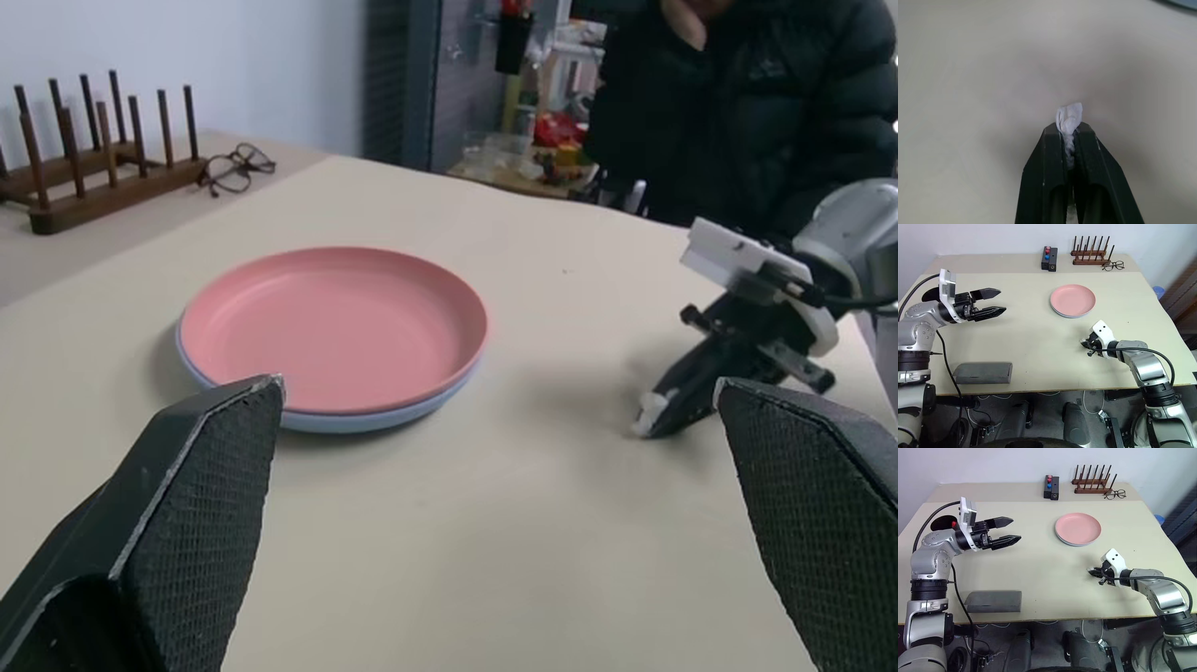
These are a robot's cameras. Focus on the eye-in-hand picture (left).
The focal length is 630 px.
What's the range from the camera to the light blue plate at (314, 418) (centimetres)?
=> About 31.4 cm from the camera.
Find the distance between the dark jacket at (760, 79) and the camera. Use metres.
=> It's about 0.906 m away.
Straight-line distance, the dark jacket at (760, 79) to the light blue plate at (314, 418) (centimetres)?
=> Just about 88.9 cm.
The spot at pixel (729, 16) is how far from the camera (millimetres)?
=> Its depth is about 910 mm.
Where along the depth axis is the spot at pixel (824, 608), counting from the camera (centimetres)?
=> About 7.3 cm.
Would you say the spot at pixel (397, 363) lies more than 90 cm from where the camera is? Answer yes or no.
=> no
